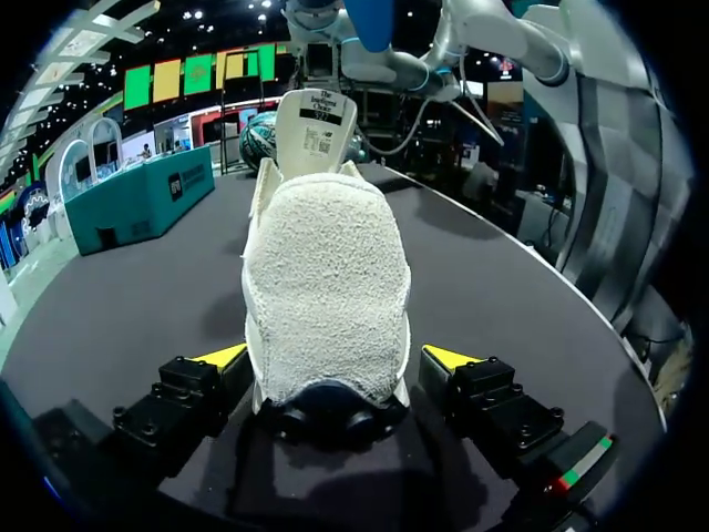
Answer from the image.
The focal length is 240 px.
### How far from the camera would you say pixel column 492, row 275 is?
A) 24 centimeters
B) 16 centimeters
A

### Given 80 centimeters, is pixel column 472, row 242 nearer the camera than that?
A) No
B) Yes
B

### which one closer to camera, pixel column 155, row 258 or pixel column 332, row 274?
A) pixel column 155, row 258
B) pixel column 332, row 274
B

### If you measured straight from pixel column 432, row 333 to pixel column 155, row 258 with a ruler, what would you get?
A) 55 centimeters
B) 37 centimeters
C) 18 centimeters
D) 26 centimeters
B

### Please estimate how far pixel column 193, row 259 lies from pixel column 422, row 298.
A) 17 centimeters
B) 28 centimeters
B

